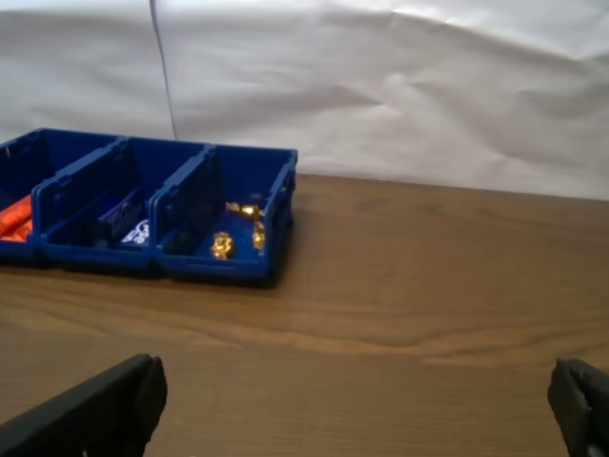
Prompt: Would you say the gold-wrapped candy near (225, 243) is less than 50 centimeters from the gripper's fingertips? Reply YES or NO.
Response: YES

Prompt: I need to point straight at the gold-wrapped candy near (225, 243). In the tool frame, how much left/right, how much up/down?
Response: left 14.4 centimeters, down 13.5 centimeters

